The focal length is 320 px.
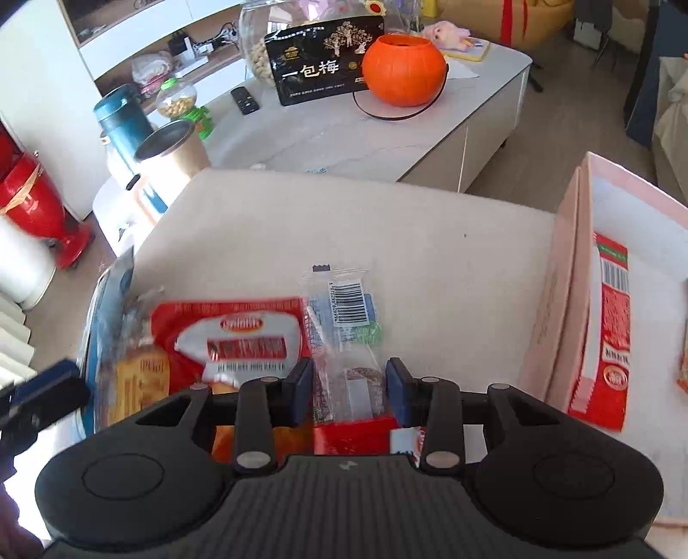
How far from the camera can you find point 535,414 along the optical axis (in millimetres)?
71

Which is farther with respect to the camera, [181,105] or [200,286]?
[181,105]

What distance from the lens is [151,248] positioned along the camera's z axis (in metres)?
0.240

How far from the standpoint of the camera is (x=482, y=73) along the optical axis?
1.963ft

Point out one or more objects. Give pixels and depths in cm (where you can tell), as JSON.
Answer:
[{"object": "cream tabletop", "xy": [387, 224], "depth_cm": 21.6}, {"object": "red packet", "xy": [241, 340], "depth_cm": 15.3}, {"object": "pink box", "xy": [559, 301], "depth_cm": 13.6}, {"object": "red bar", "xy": [611, 327], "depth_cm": 14.5}, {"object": "clear packet", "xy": [348, 310]}]

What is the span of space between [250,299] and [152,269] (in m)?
0.103

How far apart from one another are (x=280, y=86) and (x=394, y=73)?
23.8cm

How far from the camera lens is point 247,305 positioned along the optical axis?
0.587 ft

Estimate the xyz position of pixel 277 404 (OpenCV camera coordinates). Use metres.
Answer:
(-0.020, 0.033, 0.086)

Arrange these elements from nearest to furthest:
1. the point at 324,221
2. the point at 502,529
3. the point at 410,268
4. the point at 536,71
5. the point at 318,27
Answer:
the point at 502,529 → the point at 410,268 → the point at 324,221 → the point at 318,27 → the point at 536,71

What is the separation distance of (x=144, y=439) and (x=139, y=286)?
0.212m

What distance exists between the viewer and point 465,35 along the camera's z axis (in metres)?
0.624

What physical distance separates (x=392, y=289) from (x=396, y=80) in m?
0.427

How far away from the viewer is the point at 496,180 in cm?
94.3

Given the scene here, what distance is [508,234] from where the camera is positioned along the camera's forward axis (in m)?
0.200

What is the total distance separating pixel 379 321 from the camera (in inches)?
7.08

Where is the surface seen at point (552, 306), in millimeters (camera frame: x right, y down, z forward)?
(108, 9, 145)

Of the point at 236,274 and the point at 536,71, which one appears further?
the point at 536,71
